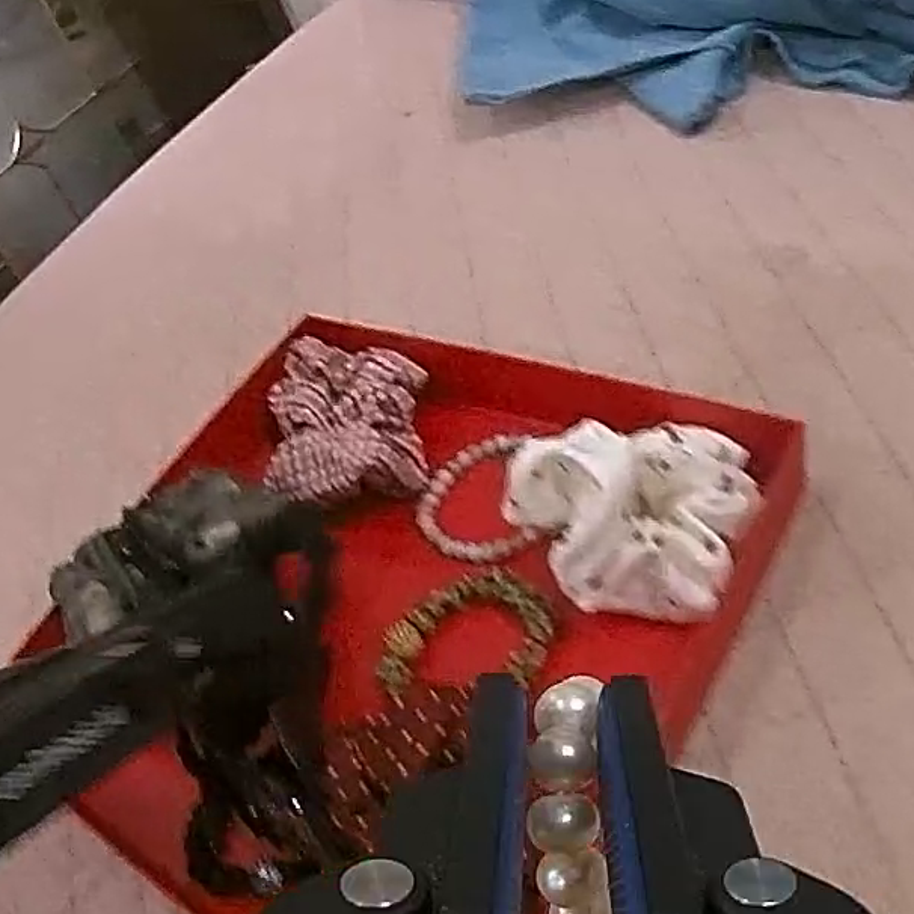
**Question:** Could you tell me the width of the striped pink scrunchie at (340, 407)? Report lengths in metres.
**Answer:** About 0.058 meters, judging by the image.

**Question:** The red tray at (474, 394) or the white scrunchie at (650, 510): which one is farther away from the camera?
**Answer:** That would be the red tray.

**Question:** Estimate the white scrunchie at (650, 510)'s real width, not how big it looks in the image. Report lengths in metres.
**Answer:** Somewhere near 0.078 meters.

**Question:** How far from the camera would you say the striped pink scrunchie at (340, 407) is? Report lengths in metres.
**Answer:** Maybe 0.368 meters.

